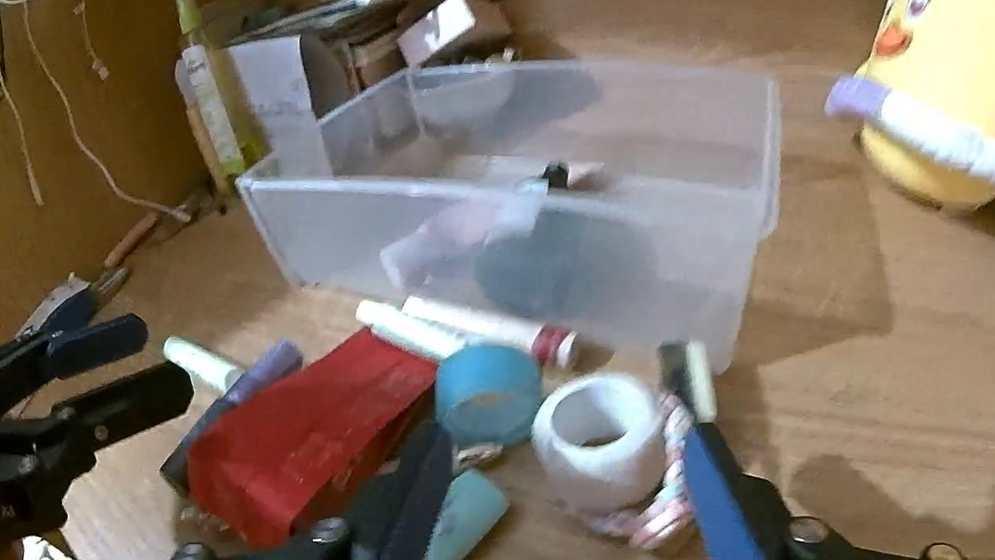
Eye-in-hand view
How far back from the lens is the yellow chick plush at (948, 43) (centimetres)? Answer: 17.6
the white tape roll at (597, 432), width
In centimetres, please. Answer: 3.6
From the white tape roll at (597, 432), how far is the yellow chick plush at (948, 43) (centimetres)? Answer: 27.1
So how far away from us is the white tape roll at (597, 432) in this picture (centimetres)? Answer: 15.2
